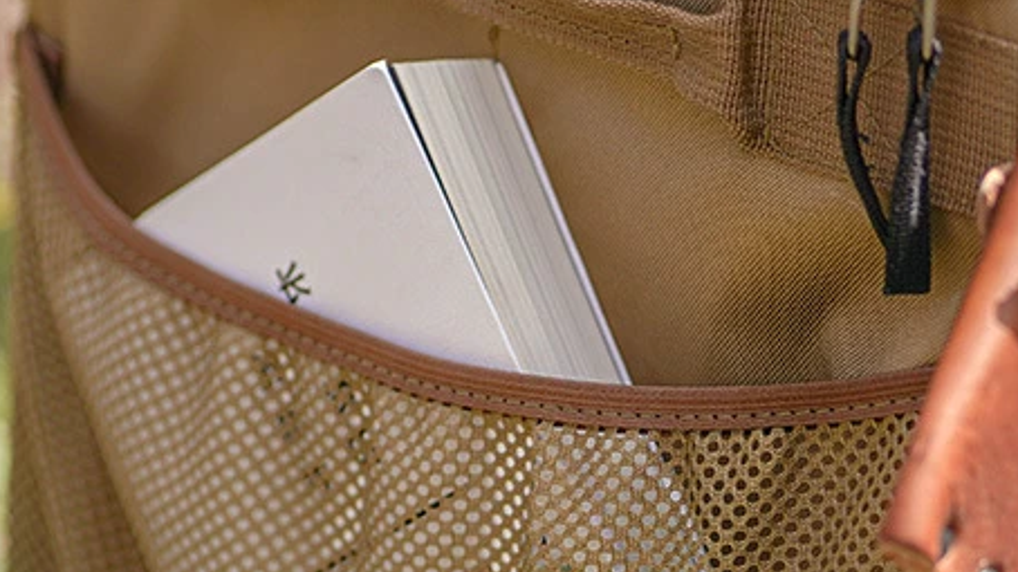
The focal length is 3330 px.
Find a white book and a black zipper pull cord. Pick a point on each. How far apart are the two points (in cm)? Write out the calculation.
White book: at (404, 223), depth ≈ 84.1 cm
Black zipper pull cord: at (918, 142), depth ≈ 74.3 cm
Difference in the image plane ≈ 12.3 cm
Depth difference = 84.1 − 74.3 = 9.8 cm
Straight-line distance = √(difference in the image plane² + depth difference²) = √(12.3² + 9.8²) = 15.7 cm
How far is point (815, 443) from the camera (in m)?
0.787
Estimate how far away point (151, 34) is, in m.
0.936
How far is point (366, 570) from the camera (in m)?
0.859
